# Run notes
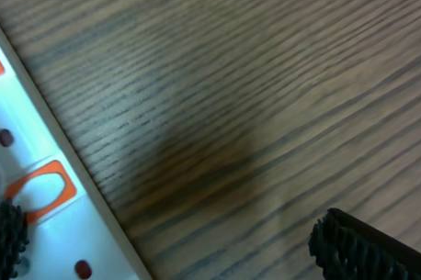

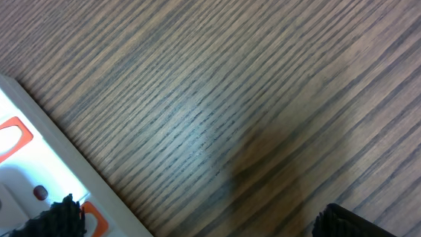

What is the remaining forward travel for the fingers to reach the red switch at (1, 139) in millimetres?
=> 23
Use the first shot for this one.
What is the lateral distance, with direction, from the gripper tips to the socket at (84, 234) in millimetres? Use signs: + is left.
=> 33
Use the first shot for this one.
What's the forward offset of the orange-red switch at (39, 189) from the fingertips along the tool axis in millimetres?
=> 12
